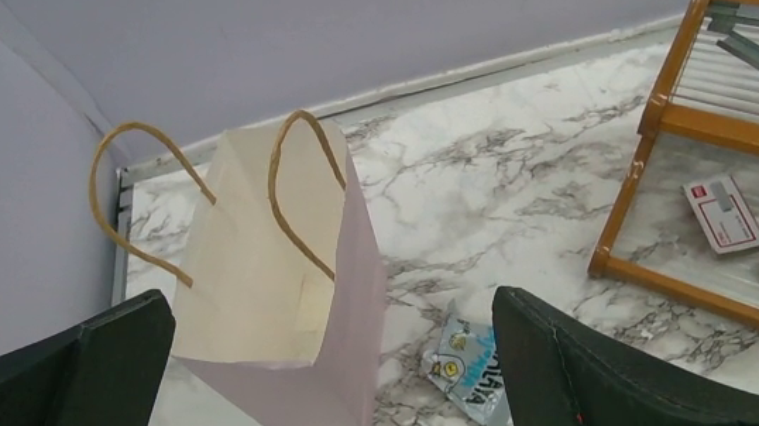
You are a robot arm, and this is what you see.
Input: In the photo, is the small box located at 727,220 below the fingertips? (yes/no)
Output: No.
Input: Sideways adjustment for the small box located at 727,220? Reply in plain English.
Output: The horizontal offset in the image from the tool tip to the small box located at 727,220 is 310 mm to the right.
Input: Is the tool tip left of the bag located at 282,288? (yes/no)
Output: No
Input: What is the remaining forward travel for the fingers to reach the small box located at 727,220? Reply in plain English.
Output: To be level with the small box located at 727,220, the gripper must still advance 209 mm.
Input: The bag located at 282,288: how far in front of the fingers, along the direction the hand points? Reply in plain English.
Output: Moving straight along its axis, the tool tip reaches the level of the bag located at 282,288 after 194 mm.
